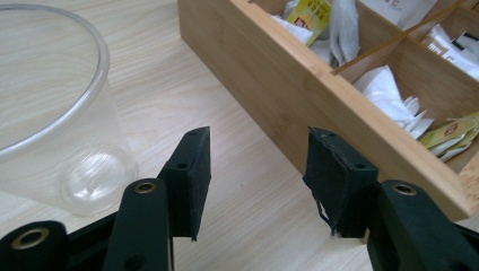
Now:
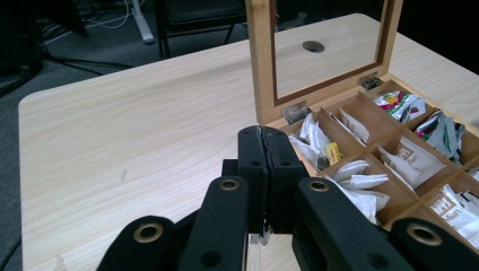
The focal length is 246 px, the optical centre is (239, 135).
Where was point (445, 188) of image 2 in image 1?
[434, 30]
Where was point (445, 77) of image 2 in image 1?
out of view
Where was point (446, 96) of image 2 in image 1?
out of view
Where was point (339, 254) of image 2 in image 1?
on the gripper
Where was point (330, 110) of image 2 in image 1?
out of view
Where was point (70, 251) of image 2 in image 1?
out of view
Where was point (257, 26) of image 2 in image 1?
out of view
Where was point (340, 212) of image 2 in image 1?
on the gripper
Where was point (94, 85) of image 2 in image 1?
out of view
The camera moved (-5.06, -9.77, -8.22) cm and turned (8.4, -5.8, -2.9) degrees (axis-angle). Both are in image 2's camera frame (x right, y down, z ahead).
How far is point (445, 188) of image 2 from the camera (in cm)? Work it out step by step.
Same point in image 1: (434, 30)
Lens distortion: small
Without the rotation = (434, 30) rotated by (-8.4, 5.8, 2.9) degrees = (471, 74)
Shift in y = 74 - 188 = -114 px
Pixels from centre = 74 - 135 = -61 px
Depth = (focal length * move down - pixels from centre * move ahead) / shift = (246 * (-9.77) - (-61) * (-8.22)) / (-114) = (-2403.42 - 501.42) / (-114) = -2904.84 / (-114) = 25.5 cm
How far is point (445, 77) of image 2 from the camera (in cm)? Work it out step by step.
Same point in image 1: out of view, so can't triangulate
Depth: about 49.3 cm
